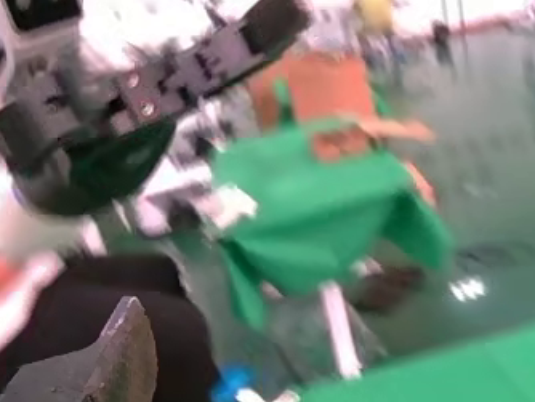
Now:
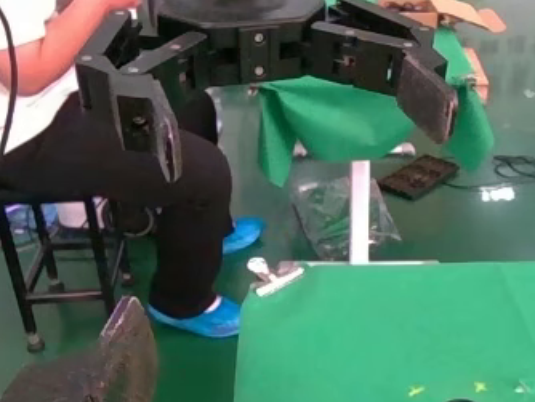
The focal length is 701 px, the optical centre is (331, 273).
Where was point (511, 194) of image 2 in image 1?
[481, 285]
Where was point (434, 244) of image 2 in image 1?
[419, 348]
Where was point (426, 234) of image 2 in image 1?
[410, 342]
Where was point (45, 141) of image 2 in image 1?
[23, 339]
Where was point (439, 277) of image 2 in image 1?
[428, 368]
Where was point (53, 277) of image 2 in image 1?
out of view
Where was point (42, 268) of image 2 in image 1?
out of view
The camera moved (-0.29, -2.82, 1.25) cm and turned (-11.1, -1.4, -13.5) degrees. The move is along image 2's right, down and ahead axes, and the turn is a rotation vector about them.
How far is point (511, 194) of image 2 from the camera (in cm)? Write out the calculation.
Same point in image 1: (481, 285)
Lens distortion: small
Corrected for the turn = (481, 285) rotated by (11.1, 1.4, 13.5) degrees = (510, 187)
Shift in y = 187 − 194 = -7 px, too small to triangulate
Depth by eye ≈ 248.9 cm
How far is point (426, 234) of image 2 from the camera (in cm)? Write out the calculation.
Same point in image 1: (410, 342)
Lens distortion: small
Corrected for the turn = (410, 342) rotated by (11.1, 1.4, 13.5) degrees = (425, 226)
Shift in y = 226 − 234 = -8 px, too small to triangulate
Depth by eye ≈ 226.0 cm
